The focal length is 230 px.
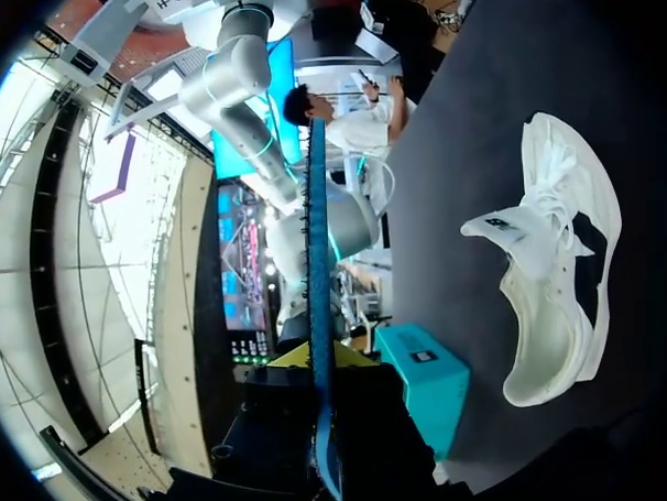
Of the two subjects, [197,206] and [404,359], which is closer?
[404,359]

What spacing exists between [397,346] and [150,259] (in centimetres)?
569.2

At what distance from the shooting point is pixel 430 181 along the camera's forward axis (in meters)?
0.550

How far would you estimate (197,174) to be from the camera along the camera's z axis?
16.289 feet

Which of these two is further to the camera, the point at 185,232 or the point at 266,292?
the point at 266,292

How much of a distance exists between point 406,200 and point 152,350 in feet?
20.156

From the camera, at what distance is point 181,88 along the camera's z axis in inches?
11.75

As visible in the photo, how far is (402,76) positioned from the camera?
36.77 inches

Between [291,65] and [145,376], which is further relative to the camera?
[145,376]

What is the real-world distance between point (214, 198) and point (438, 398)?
647.9cm

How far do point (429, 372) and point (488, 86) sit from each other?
0.533m

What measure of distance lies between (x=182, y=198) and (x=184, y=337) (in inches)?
132.92

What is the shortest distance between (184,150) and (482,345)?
6.171 metres

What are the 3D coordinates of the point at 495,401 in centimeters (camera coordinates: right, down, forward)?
(28.6, 25.8, 26.5)

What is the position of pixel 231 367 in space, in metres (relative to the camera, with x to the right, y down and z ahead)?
(-2.840, 3.295, 5.525)

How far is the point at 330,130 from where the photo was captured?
1.148m

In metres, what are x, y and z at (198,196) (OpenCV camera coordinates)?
(-3.351, -1.364, 5.015)

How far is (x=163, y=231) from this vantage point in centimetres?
442.0

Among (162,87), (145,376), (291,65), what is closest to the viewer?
(291,65)

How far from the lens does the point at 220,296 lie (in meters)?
5.431

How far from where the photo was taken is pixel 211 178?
17.639 feet

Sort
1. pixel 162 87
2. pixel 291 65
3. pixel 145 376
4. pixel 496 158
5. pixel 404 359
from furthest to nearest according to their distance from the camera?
pixel 145 376 → pixel 162 87 → pixel 291 65 → pixel 404 359 → pixel 496 158

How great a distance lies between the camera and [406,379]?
0.388 m
